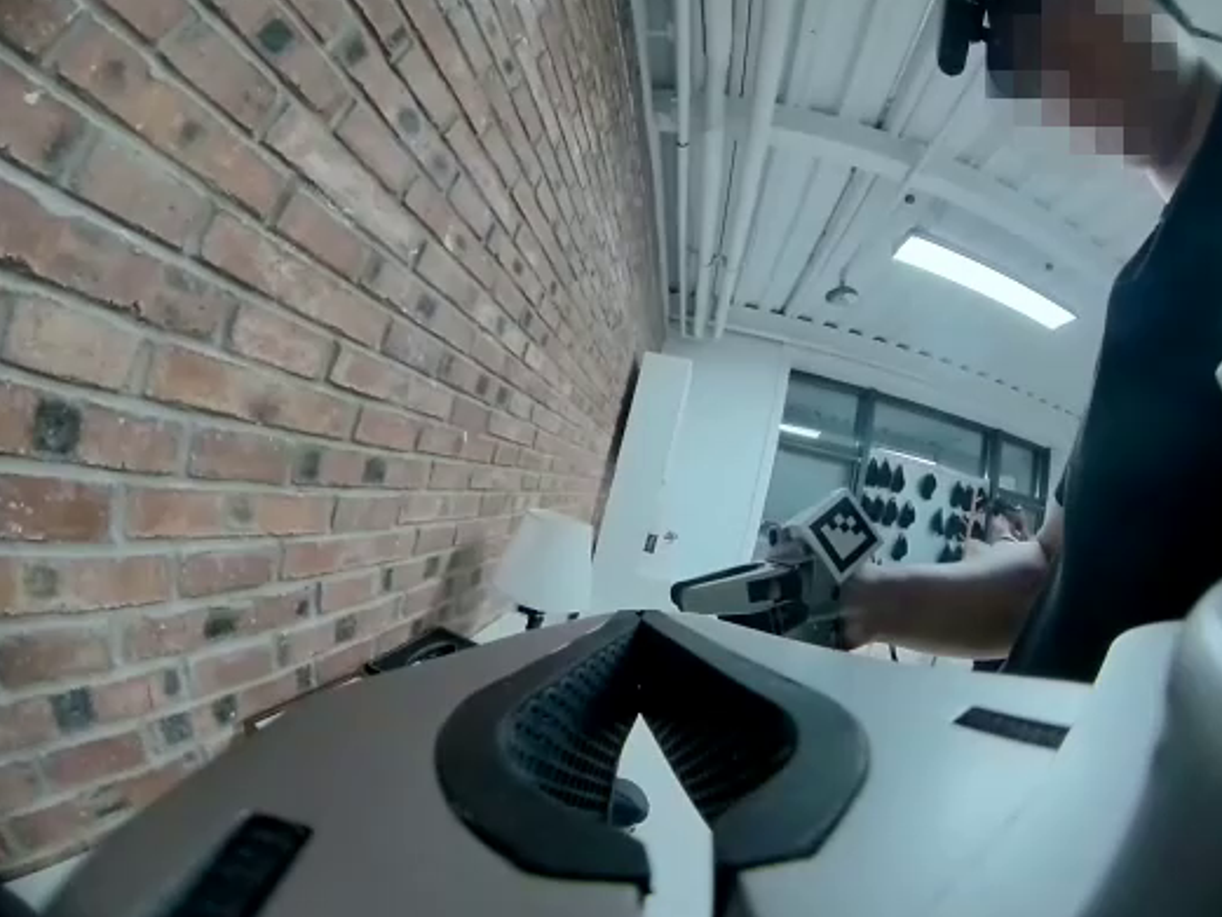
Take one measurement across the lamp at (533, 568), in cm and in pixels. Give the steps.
Actual span: about 18.8 cm
Edge pixels: (498, 567), (590, 570)
Apparent span = sqrt((590 - 498)^2 + (570 - 567)^2) = 92 px
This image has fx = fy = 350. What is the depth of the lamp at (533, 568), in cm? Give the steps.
Depth = focal length * actual span / apparent span = 350 * 18.8 / 92 = 71.5 cm
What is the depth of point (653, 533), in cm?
261.2
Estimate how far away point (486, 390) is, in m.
0.66
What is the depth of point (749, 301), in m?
3.00
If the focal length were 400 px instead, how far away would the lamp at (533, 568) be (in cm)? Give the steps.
Depth = focal length * actual span / apparent span = 400 * 18.8 / 92 = 81.7 cm
